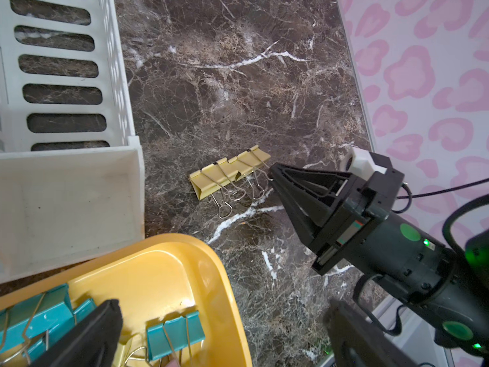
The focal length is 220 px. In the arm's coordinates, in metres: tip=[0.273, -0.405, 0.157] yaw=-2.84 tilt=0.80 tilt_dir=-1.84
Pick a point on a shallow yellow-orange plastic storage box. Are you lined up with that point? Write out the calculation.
Shallow yellow-orange plastic storage box: at (164, 275)
Spot straight below the gripper: (156, 267)
Offset right in the image ~ 0.009 m
Offset up in the image ~ -0.009 m
Image right, in the arm's axes = (cos(yaw), sin(yaw)) = (cos(-2.84), sin(-2.84)) = (-0.955, -0.297)
Image up, in the arm's axes = (-sin(yaw), cos(yaw)) = (0.297, -0.955)
Move = offset right * image right + offset up * image up = 0.009 * (-0.955, -0.297) + (-0.009) * (0.297, -0.955) = (-0.011, 0.006) m
Goal = tip + move = (0.273, -0.405) + (-0.011, 0.006) = (0.262, -0.399) m
Distance to move = sqrt((-0.011)**2 + 0.006**2) = 0.013 m
Lined up (within 0.02 m)? 0.013 < 0.02, so yes
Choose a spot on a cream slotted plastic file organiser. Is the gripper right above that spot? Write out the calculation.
Cream slotted plastic file organiser: at (21, 213)
Spot straight below the gripper: (156, 267)
Offset right in the image ~ -0.104 m
Offset up in the image ~ 0.045 m
Image right, in the arm's axes = (cos(yaw), sin(yaw)) = (cos(-2.84), sin(-2.84)) = (-0.955, -0.297)
Image up, in the arm's axes = (-sin(yaw), cos(yaw)) = (0.297, -0.955)
Move = offset right * image right + offset up * image up = -0.104 * (-0.955, -0.297) + 0.045 * (0.297, -0.955) = (0.113, -0.012) m
Goal = tip + move = (0.273, -0.405) + (0.113, -0.012) = (0.386, -0.417) m
Distance to move = sqrt(0.113**2 + (-0.012)**2) = 0.114 m
Lined up (within 0.02 m)? 0.114 >= 0.02, so no
